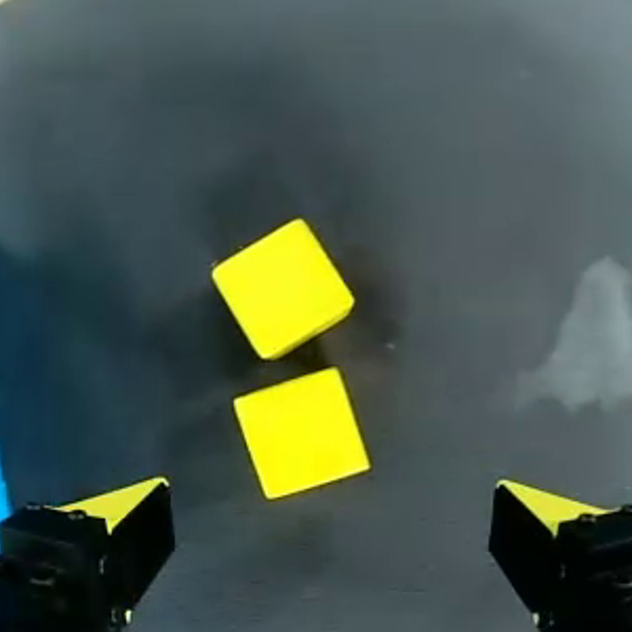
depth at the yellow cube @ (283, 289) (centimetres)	12
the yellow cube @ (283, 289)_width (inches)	1
